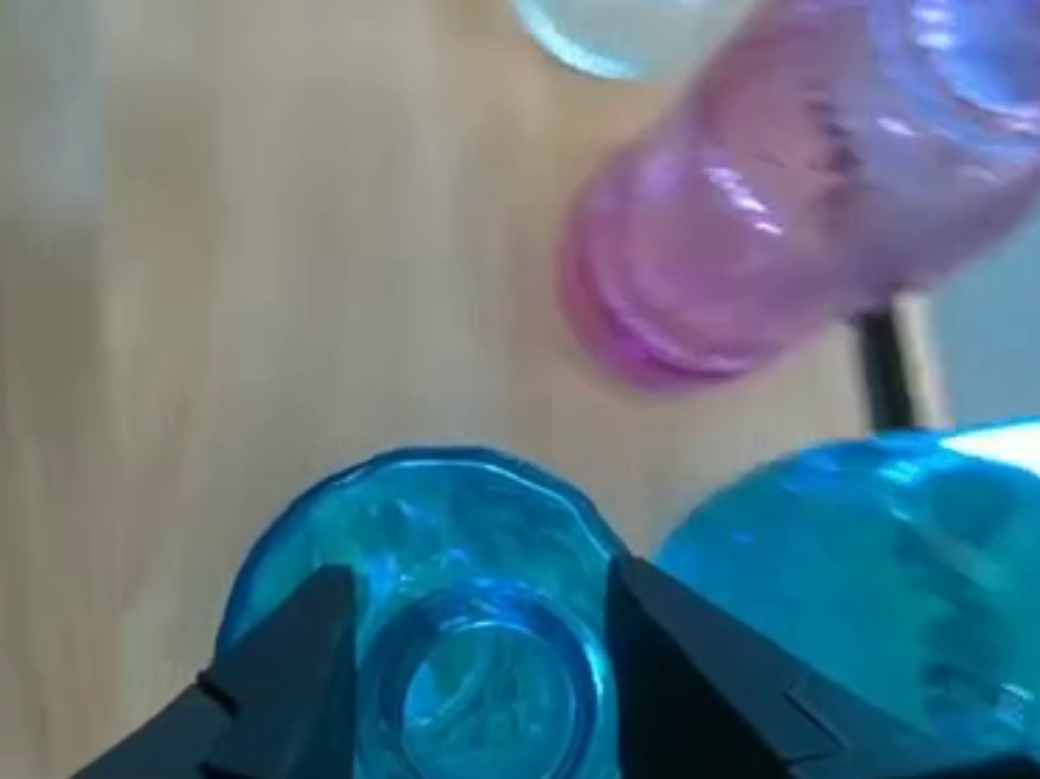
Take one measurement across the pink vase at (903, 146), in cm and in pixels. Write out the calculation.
Real size ~ 5.5 cm
Edge pixels: (762, 5), (996, 239)
Apparent size = sqrt((996 - 762)**2 + (239 - 5)**2) = 331 px
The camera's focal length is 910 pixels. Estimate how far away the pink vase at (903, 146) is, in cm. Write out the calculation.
Distance from the camera = focal length * real size / apparent size = 910 * 5.5 / 331 = 15.1 cm
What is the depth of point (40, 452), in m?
0.251
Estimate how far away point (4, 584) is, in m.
0.244
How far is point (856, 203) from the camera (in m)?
0.147
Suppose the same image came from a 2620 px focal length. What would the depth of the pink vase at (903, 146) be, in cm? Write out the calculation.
Distance from the camera = focal length * real size / apparent size = 2620 * 5.5 / 331 = 43.5 cm
